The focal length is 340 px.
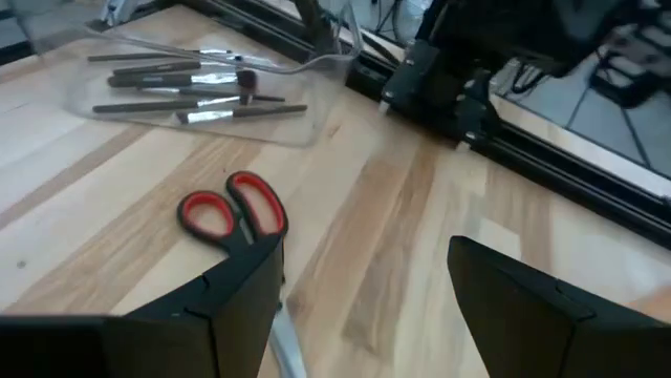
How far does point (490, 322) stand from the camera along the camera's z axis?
0.08 meters

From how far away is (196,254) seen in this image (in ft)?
0.79

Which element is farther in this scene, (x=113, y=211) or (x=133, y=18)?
(x=133, y=18)

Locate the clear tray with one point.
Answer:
[314, 116]

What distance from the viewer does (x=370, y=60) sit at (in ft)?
1.52

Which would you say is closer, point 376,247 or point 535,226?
point 376,247

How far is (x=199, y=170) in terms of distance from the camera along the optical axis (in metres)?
0.29

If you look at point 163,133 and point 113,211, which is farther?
point 163,133

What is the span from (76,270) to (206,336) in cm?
21.1

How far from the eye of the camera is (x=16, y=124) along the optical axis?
0.27 metres

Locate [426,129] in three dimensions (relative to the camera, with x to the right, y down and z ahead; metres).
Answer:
(0.112, -0.077, 0.426)

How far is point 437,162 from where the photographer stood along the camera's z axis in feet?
1.28

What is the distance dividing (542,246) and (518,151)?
0.13 meters

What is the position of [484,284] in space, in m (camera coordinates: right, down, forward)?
(0.036, 0.023, 0.083)

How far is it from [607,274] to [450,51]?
286mm

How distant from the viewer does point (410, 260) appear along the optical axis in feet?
0.95

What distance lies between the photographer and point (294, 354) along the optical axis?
8.41 inches

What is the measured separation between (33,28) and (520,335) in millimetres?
481
